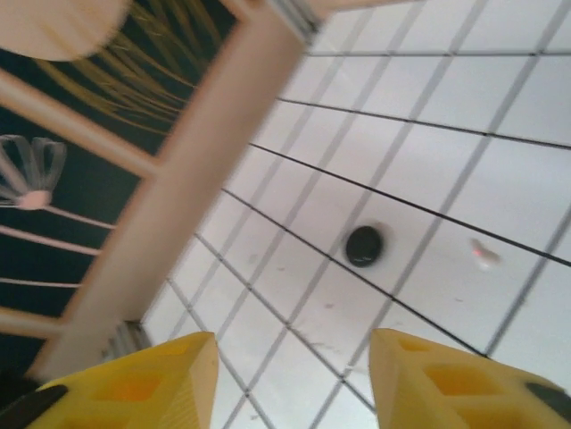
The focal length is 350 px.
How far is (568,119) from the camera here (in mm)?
325

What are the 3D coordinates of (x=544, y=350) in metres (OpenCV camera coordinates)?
(0.201, 0.103, 0.271)

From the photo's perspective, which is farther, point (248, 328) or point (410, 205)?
point (248, 328)

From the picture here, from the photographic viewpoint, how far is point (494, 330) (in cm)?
29.7

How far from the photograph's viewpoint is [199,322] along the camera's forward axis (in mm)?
563

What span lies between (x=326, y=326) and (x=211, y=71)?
0.516 meters

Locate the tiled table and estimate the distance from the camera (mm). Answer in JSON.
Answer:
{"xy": [500, 161], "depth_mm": 351}

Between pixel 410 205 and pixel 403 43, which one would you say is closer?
pixel 410 205

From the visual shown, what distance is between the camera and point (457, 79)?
1.389 feet

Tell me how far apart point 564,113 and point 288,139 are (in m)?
0.374

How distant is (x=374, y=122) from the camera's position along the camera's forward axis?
19.10 inches

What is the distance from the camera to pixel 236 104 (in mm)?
716

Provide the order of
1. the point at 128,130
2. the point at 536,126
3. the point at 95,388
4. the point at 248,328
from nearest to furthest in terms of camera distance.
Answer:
the point at 95,388 < the point at 536,126 < the point at 248,328 < the point at 128,130

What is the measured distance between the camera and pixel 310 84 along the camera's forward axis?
0.620 metres

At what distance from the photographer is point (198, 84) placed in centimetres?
66.2

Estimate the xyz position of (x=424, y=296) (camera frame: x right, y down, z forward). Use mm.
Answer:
(138, 77, 348)

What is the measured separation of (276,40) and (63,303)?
2.156 ft

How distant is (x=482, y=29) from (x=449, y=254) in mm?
290
